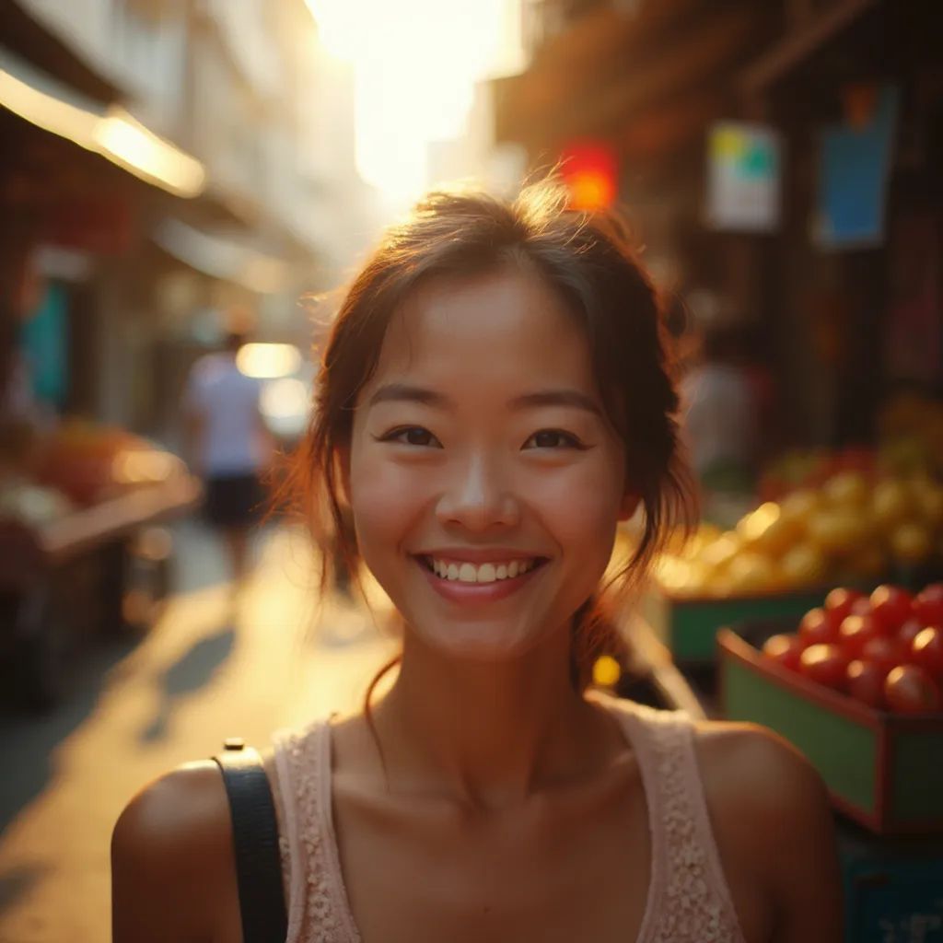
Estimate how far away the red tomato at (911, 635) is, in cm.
213.3
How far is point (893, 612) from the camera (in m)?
2.219
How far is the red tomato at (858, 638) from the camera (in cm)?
219.1
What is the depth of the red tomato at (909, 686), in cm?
194.4
